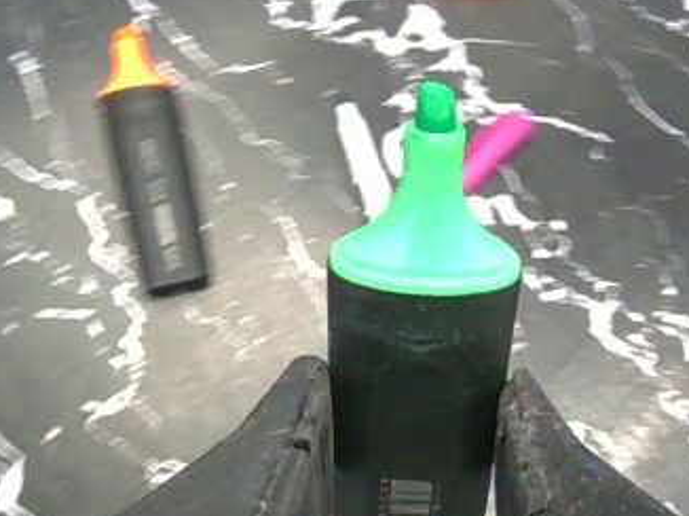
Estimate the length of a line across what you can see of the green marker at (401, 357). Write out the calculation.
Actual size ≈ 2.6 cm
Edges: (330, 357), (508, 357)
Apparent size = 508 − 330 = 178 px
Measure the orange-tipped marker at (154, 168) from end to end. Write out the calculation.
Actual size ≈ 10.1 cm
Edges: (120, 28), (184, 291)
Apparent size = √((184 − 120)² + (291 − 28)²) = 271 px
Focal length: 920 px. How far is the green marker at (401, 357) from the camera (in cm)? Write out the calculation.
Depth = focal length × actual size / apparent size = 920 × 2.6 / 178 = 13.4 cm
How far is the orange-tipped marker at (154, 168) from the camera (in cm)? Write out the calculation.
Depth = focal length × actual size / apparent size = 920 × 10.1 / 271 = 34.3 cm
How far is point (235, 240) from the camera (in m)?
0.336
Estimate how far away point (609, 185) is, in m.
0.369
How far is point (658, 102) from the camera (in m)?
0.382
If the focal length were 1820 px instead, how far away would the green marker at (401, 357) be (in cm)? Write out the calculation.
Depth = focal length × actual size / apparent size = 1820 × 2.6 / 178 = 26.6 cm
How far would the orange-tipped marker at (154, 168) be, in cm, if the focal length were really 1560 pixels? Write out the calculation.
Depth = focal length × actual size / apparent size = 1560 × 10.1 / 271 = 58.1 cm
